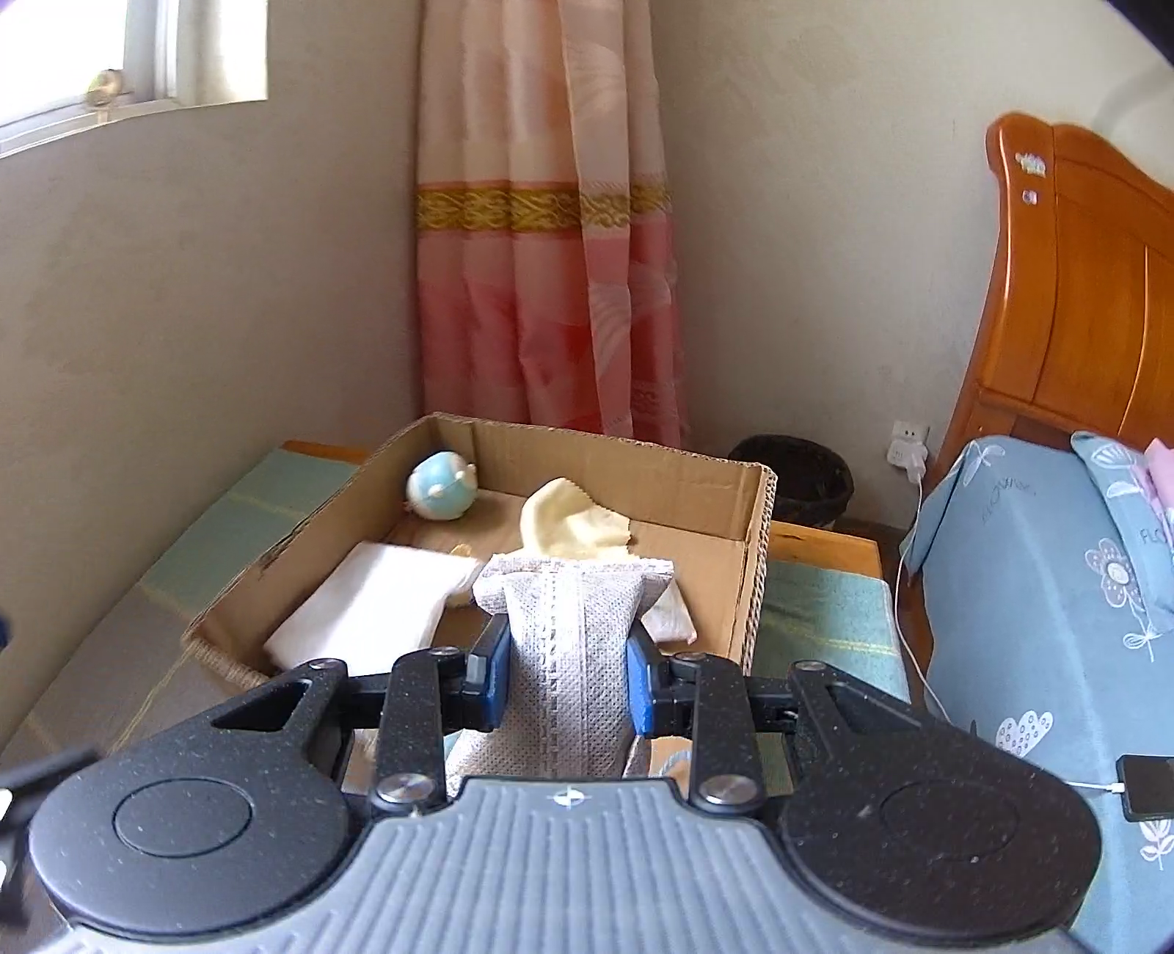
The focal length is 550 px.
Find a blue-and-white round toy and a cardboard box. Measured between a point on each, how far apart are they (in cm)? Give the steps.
Blue-and-white round toy: at (442, 485), depth ~ 36.1 cm
Cardboard box: at (698, 511), depth ~ 37.2 cm
Difference across the image ~ 17.6 cm
Depth difference = 37.2 - 36.1 = 1.1 cm
Distance = sqrt(difference across the image**2 + depth difference**2) = sqrt(17.6**2 + 1.1**2) = 17.6 cm
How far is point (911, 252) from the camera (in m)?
0.81
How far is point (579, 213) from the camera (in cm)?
62.8
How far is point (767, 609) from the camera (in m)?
0.34
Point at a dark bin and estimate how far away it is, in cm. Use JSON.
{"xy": [813, 475], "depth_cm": 107.2}
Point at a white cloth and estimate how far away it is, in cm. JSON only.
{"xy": [381, 604], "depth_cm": 30.0}
